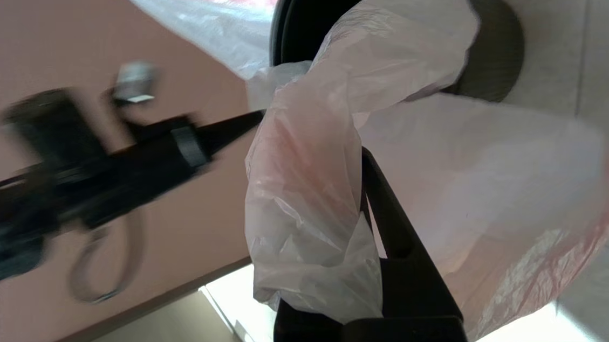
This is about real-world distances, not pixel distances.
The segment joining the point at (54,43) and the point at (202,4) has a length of 10.0 in.
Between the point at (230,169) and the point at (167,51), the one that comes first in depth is the point at (167,51).
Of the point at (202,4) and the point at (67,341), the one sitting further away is the point at (67,341).
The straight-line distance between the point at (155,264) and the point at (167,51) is 16.6 in.
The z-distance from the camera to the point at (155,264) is 28.1 in.
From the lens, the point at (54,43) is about 21.7 in away.
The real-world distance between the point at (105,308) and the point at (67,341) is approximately 2.9 in.
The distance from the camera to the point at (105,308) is 26.1 in.
